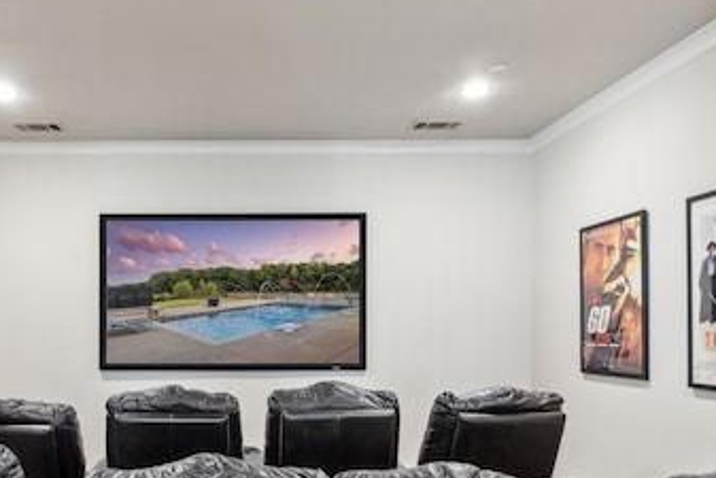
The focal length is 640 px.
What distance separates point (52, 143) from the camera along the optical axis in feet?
16.7

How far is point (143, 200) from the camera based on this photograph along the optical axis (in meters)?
5.23

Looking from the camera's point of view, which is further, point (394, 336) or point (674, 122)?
point (394, 336)

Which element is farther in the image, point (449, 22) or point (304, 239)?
point (304, 239)

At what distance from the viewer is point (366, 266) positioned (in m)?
5.50

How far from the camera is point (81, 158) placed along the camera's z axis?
5170 mm

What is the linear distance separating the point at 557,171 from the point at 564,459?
2.20m

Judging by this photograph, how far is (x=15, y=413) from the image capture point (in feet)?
8.04

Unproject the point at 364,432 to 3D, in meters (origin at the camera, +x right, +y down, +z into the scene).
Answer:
(0.03, 0.93, 3.07)

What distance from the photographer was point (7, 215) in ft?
16.4

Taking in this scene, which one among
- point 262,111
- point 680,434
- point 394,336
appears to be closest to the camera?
point 680,434

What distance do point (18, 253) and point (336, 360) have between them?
2.82 metres

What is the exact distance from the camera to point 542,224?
566 centimetres

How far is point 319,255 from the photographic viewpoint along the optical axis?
5441 millimetres

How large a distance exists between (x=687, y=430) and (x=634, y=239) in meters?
1.19

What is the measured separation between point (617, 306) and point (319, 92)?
2.36 meters

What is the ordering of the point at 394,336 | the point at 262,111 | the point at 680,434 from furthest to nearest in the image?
the point at 394,336, the point at 262,111, the point at 680,434

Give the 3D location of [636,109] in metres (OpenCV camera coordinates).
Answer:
(1.64, -0.75, 4.50)

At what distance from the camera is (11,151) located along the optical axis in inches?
199

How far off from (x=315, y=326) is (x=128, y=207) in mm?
1858

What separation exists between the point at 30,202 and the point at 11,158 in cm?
41

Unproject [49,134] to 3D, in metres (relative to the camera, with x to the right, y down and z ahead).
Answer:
(-2.45, -0.84, 4.89)

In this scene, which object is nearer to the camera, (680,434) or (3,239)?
(680,434)
